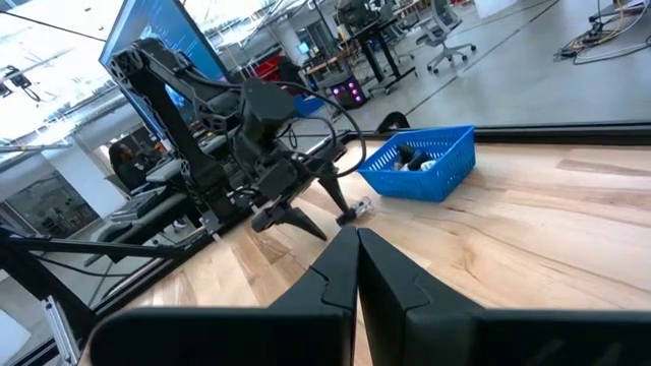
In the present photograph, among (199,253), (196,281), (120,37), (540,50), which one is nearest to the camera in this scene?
(196,281)

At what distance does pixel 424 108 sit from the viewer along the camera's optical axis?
3.289 meters

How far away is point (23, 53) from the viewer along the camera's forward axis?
12.567 feet

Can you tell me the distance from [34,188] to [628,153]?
17.905ft

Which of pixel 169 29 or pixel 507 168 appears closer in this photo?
pixel 507 168

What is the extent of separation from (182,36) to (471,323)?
1183 millimetres

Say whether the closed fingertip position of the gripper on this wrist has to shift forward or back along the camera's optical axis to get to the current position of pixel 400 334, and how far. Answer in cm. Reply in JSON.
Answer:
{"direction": "back", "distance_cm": 4.7}

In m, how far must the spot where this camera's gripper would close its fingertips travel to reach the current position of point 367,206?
0.408

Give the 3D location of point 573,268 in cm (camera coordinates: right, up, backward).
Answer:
(20.0, -6.8, -26.5)

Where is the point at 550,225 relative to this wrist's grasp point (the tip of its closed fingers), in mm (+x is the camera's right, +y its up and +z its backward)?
(204, -20, -205)

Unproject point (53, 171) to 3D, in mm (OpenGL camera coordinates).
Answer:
(-3464, 174, -4152)

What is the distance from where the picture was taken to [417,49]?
4741mm

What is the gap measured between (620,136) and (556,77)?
2.654m

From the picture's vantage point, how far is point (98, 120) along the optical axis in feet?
14.102

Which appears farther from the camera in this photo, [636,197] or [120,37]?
[120,37]

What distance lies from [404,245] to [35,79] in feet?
17.270

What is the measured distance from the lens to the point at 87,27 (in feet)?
12.503

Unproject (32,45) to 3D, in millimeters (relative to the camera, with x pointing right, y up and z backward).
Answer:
(-3443, 1636, -3837)

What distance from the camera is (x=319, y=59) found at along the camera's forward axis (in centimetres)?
433.2

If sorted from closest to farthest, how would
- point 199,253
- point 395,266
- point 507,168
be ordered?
point 395,266 → point 507,168 → point 199,253

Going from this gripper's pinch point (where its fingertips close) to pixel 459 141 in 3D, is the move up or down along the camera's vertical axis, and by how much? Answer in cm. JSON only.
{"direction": "up", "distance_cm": 7.5}

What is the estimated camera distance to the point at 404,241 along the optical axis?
404 millimetres

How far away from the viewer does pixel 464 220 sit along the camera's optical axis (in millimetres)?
383

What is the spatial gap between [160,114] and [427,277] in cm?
68.7

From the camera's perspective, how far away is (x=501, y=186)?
0.398m

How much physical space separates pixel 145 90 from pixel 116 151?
132.05 inches
